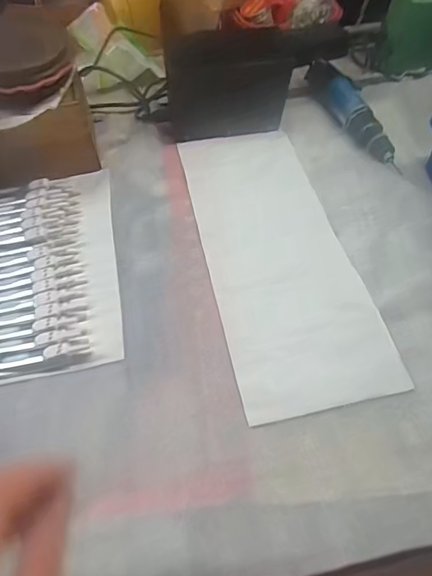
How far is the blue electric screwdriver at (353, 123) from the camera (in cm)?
57.1
